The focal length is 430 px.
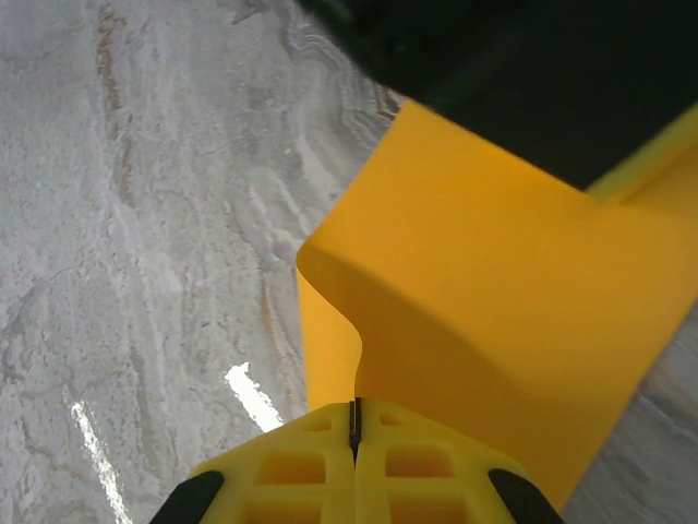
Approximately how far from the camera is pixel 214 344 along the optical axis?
14.5 centimetres

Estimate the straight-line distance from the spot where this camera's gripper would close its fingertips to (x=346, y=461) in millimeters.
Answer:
28

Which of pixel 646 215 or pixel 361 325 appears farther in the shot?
pixel 361 325

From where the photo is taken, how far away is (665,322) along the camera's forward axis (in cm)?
9.9

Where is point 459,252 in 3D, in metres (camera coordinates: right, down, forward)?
(0.031, -0.003, 0.121)

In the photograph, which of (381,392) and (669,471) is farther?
(381,392)

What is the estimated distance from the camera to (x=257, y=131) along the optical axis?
16.1cm

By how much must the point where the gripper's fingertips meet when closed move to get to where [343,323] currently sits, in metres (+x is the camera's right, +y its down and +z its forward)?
(-0.003, -0.017, 0.034)

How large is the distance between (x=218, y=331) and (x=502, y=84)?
0.118 m

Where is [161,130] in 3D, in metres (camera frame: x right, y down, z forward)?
(-0.081, -0.057, 0.182)

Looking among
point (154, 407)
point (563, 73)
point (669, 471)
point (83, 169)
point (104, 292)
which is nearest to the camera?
point (563, 73)

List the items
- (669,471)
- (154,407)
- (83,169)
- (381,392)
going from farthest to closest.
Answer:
(83,169) > (154,407) > (381,392) > (669,471)

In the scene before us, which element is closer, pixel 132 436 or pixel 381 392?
pixel 381 392

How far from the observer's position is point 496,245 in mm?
117

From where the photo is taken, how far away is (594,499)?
97mm

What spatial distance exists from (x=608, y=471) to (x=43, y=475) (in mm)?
189

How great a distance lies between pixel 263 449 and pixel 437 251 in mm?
74

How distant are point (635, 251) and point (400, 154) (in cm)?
7.0

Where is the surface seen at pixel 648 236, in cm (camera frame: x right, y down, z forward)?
(7.3, -0.6, 10.3)

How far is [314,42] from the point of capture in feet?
0.531

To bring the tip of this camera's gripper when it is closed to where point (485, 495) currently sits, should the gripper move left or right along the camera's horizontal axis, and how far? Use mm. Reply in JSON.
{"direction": "right", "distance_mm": 17}

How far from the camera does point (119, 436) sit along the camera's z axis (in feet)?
0.494

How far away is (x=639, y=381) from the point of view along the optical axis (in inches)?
3.91

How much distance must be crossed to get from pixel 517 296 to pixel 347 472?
69mm

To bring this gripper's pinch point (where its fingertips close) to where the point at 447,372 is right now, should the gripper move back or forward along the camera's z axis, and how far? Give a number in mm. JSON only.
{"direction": "forward", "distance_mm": 21}

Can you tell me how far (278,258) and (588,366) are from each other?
0.096 metres

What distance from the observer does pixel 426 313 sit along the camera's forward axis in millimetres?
121
